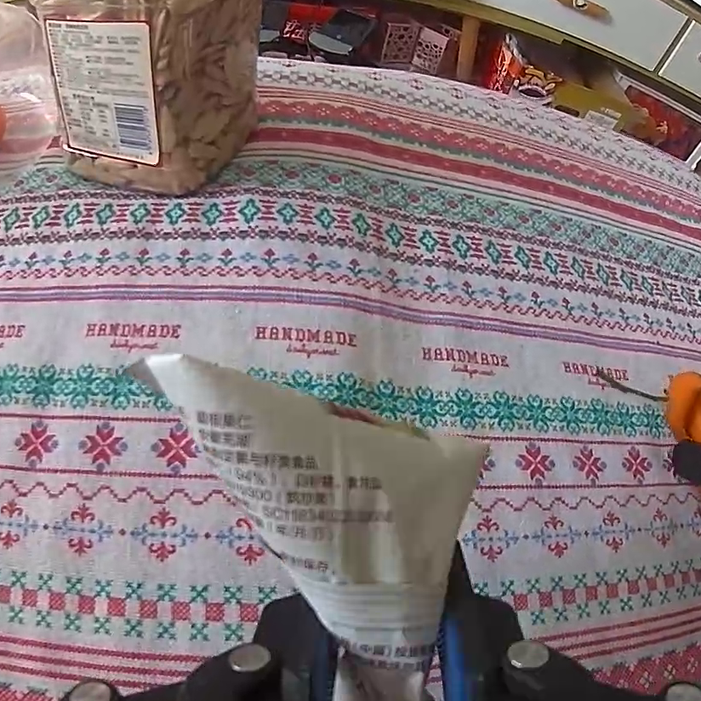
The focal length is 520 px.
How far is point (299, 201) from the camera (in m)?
0.23
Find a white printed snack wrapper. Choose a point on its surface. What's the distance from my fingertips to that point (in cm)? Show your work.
Where the fingertips would meet: at (385, 562), depth ≈ 13.1 cm
White printed snack wrapper: at (355, 499), depth ≈ 8.4 cm
Forward = object depth - fingertip depth = 8.4 - 13.1 = -4.7 cm
Right of the fingertips ≈ -0.5 cm
Down from the fingertips ≈ -2.3 cm
Distance = √(forward² + right² + down²) = √((-4.7)² + (-0.5)² + (-2.3)²) = 5.3 cm
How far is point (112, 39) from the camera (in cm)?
14.1
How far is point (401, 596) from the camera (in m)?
0.09
